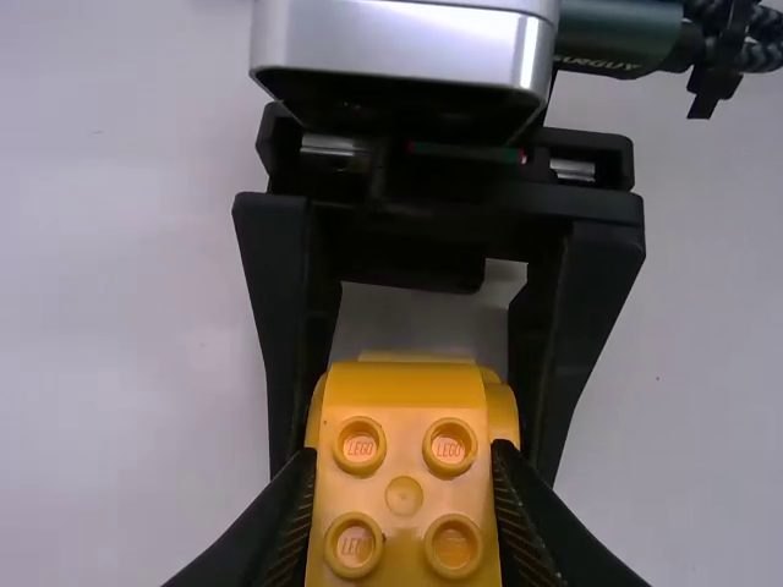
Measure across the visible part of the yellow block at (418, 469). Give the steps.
Real size ≈ 3.1 cm
Edges: (315, 469), (492, 470)
Size in pixels = sqrt((492 - 315)^2 + (470 - 469)^2) = 177 px
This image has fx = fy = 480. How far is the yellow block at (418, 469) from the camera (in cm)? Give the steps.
Distance = focal length * real size / size in pixels = 480 * 3.1 / 177 = 8.4 cm
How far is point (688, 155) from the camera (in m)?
0.242
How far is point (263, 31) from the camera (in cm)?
6.4
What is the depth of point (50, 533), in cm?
13.5
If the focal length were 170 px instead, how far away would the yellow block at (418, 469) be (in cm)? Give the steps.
Distance = focal length * real size / size in pixels = 170 * 3.1 / 177 = 3.0 cm
